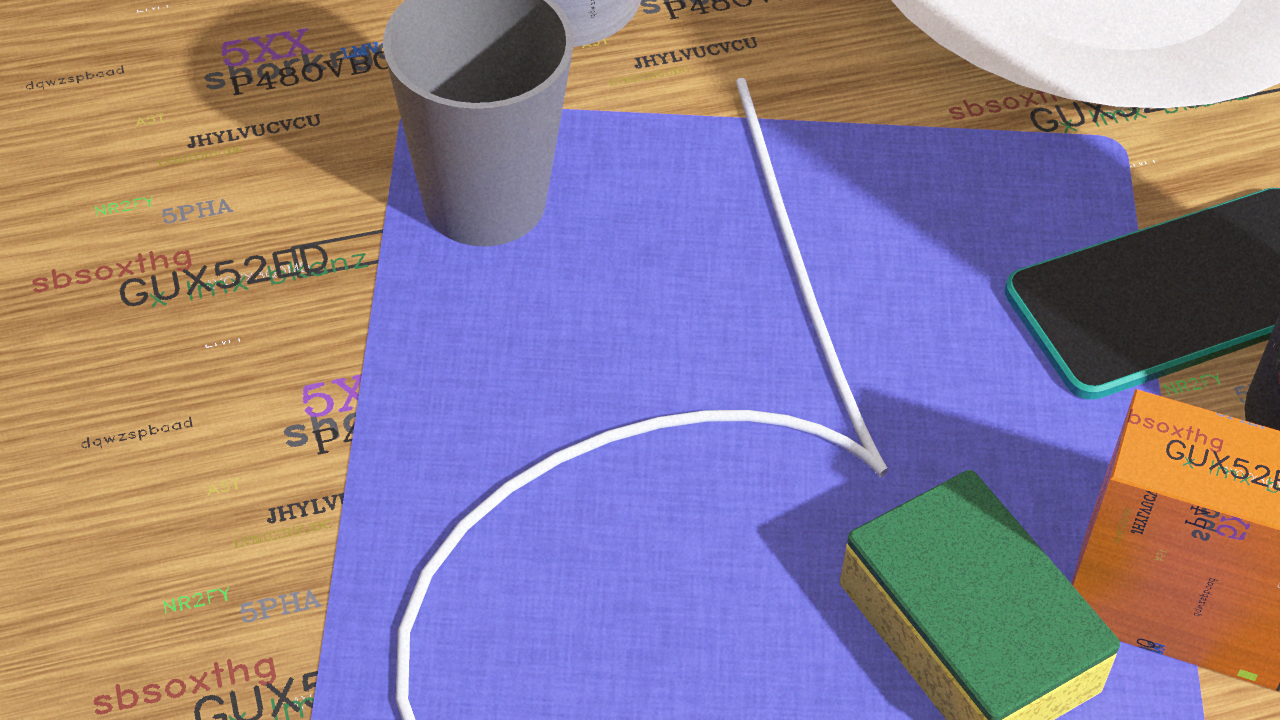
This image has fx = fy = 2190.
est. distance the sponge @ (976, 607) to the cup @ (480, 144) - 0.263 m
farther object (point (1275, 513) | the cup @ (480, 144)) - the cup @ (480, 144)
distance from point (1275, 513) to point (997, 505) - 0.108 m
lens-to-point (997, 505) distance - 0.802 m
point (639, 473) observed depth - 0.848 m
point (473, 336) depth - 0.887 m
